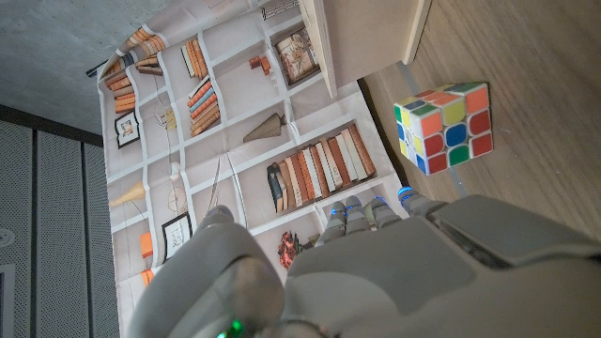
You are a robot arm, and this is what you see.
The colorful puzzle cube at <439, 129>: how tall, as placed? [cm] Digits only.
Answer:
5.7
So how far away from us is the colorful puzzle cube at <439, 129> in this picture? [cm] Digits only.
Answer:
17.7
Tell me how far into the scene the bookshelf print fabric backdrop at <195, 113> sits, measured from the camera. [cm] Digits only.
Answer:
66.5
